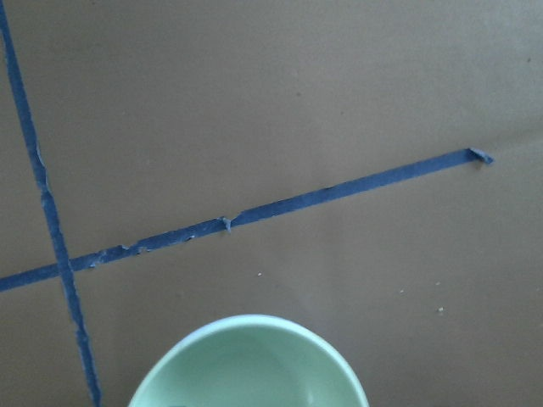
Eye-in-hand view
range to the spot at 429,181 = 27.2 cm
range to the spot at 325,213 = 27.6 cm
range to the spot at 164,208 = 28.4 cm
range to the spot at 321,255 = 27.6 cm
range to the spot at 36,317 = 29.1 cm
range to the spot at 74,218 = 28.9 cm
